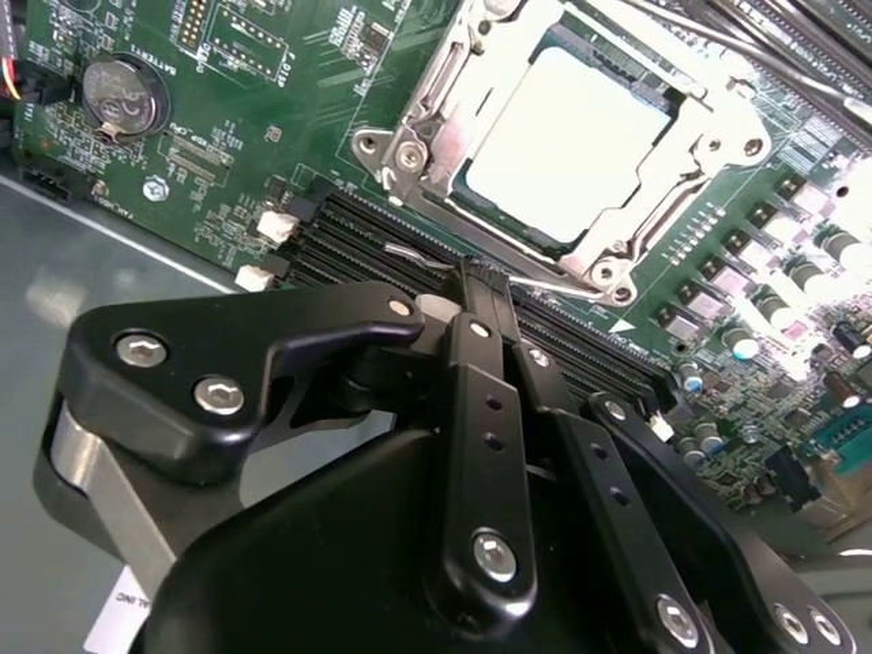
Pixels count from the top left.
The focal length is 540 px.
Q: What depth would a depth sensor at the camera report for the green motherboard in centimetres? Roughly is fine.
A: approx. 15 centimeters
